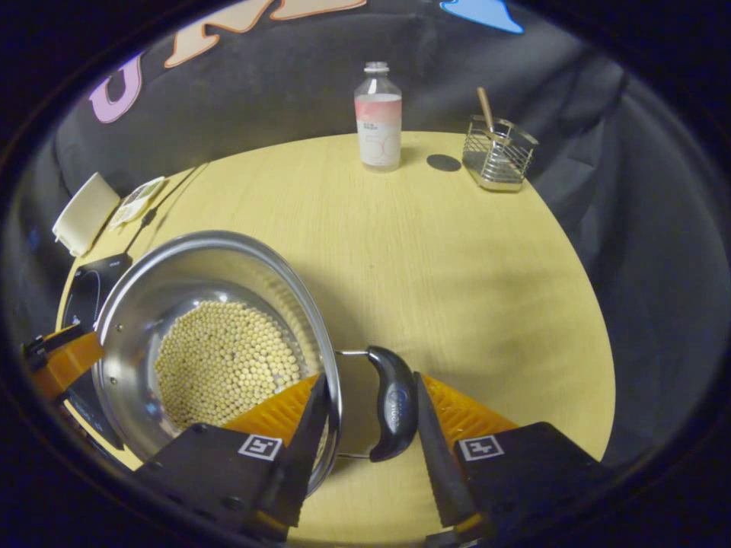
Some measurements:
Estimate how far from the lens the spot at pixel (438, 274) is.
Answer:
around 23.6 cm
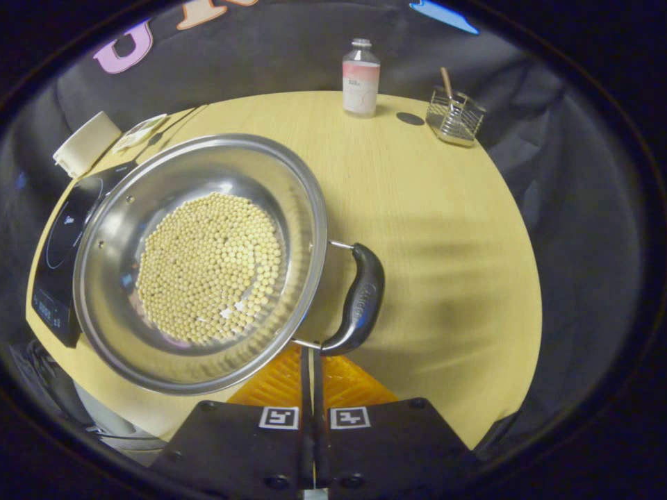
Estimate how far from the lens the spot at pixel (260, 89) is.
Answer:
around 39.9 cm
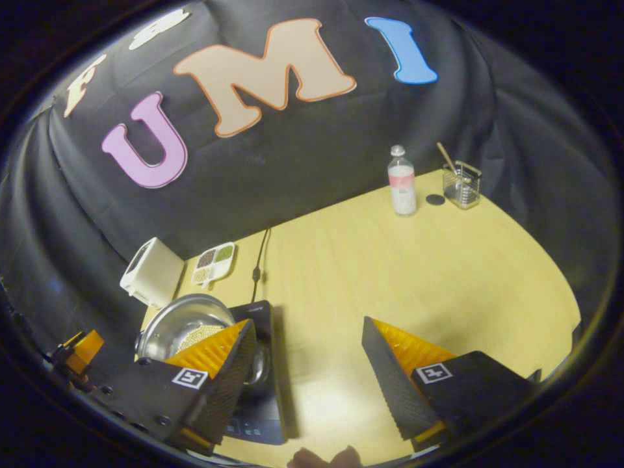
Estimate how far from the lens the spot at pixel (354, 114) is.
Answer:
around 44.3 cm
